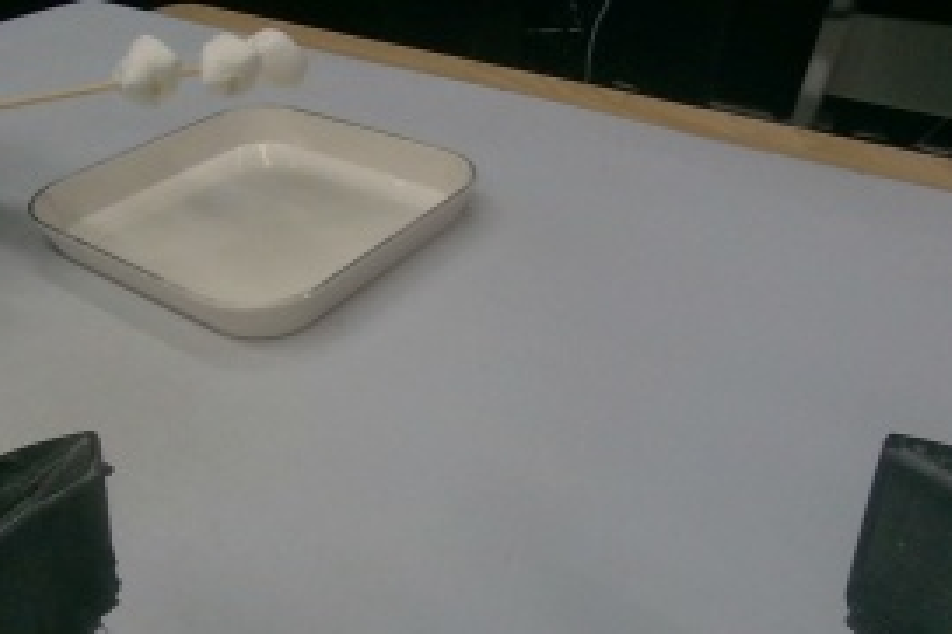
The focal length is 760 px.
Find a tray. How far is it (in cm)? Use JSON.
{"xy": [246, 218], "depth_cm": 33.6}
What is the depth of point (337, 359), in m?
0.263
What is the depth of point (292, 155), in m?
0.386
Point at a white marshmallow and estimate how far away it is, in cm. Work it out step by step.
Position in the image: (148, 75)
Edge pixels: (126, 94), (170, 49)
Size in pixels = sqrt((170 - 126)**2 + (94 - 49)**2) = 63 px
Physical size ~ 2.4 cm
Depth = focal length * physical size / size in pixels = 760 * 2.4 / 63 = 29.0 cm
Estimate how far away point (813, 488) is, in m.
0.215
